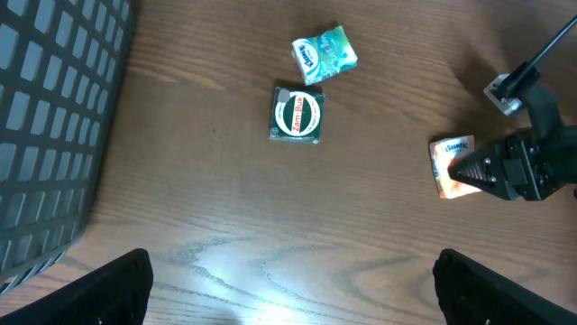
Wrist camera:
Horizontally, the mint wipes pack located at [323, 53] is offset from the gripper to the right.
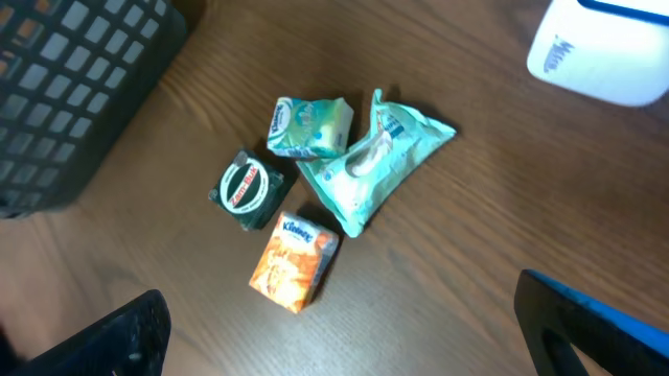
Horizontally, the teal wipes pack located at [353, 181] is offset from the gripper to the right.
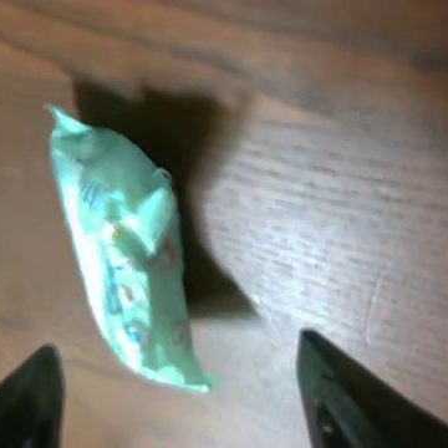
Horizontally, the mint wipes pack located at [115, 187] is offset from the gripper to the left.
